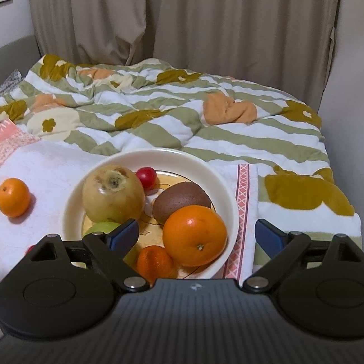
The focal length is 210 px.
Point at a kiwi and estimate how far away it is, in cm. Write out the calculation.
Position in the image: (181, 197)
Edge pixels: (151, 210), (205, 191)
Span in pixels = √((205 - 151)² + (210 - 191)²) = 57 px
Actual span ≈ 6.2 cm
Depth = focal length × actual span / span in pixels = 210 × 6.2 / 57 = 22.8 cm
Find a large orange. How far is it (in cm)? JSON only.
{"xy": [194, 235], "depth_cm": 16.7}
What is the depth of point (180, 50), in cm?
118.0
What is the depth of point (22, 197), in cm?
21.3
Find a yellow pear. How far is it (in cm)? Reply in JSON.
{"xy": [113, 194], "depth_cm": 19.2}
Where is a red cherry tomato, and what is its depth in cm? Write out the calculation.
Position in the image: (147, 175)
Edge pixels: (142, 167), (154, 188)
Span in pixels = √((154 - 142)² + (188 - 167)²) = 24 px
Actual span ≈ 3.0 cm
Depth = focal length × actual span / span in pixels = 210 × 3.0 / 24 = 26.2 cm
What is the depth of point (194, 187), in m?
0.227
